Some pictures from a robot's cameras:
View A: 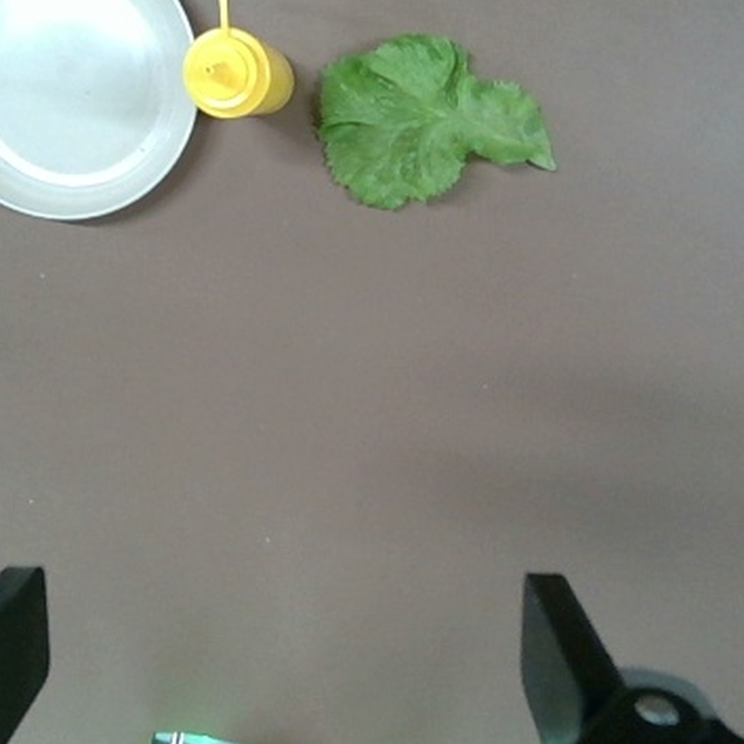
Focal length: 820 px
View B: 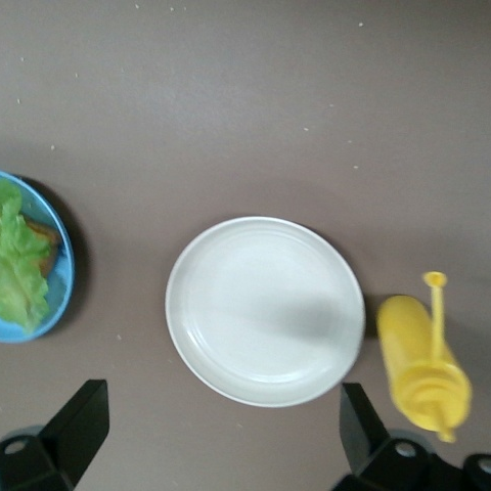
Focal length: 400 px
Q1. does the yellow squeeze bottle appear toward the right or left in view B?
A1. right

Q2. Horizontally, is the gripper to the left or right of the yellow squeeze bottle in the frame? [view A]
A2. right

